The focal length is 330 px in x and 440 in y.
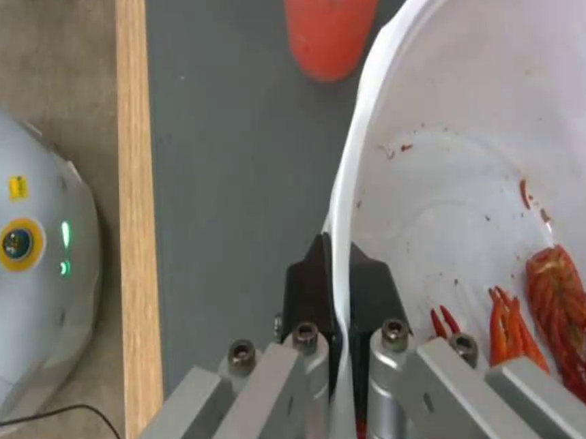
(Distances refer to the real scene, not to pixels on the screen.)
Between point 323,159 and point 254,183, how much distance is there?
49mm

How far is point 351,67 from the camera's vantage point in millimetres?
236

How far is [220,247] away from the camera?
216 mm

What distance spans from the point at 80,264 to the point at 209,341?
76.0 cm

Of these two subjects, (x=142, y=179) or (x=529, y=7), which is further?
(x=142, y=179)

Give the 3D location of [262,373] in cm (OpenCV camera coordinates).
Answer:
(-0.7, 2.7, 7.6)

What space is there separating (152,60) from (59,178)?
74.1 cm

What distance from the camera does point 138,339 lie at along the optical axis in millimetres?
206

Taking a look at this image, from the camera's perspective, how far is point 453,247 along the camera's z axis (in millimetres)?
195

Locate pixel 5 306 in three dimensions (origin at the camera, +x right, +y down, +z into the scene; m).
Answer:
(-0.588, 0.134, 0.696)

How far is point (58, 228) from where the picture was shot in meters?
0.761

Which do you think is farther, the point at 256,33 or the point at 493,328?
the point at 256,33

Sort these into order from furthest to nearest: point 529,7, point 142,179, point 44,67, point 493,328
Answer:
point 44,67
point 142,179
point 493,328
point 529,7

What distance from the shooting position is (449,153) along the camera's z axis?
191 millimetres

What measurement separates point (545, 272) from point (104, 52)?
48.89 inches

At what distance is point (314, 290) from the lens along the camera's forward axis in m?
0.110

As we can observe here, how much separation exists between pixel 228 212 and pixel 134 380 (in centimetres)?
9.5

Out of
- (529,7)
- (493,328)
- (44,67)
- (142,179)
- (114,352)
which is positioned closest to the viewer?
(529,7)

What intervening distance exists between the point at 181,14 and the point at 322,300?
0.677 ft

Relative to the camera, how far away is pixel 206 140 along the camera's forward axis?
22.7 centimetres

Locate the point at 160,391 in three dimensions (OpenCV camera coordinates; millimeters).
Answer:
(-79, 78, 201)

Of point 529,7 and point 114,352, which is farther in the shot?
point 114,352

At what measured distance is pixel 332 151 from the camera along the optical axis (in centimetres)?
23.2
